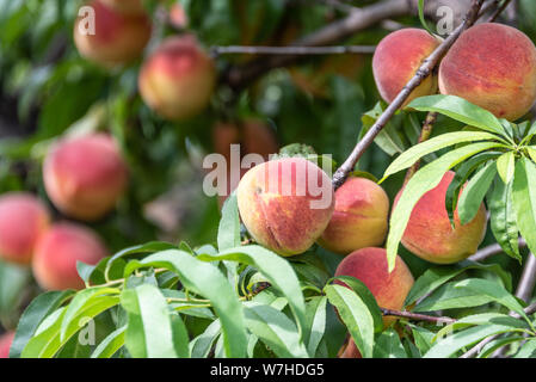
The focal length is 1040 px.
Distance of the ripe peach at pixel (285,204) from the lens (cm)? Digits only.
72.7
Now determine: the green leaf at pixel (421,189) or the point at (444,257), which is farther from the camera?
point at (444,257)
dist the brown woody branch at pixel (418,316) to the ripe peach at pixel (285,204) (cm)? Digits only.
12.1
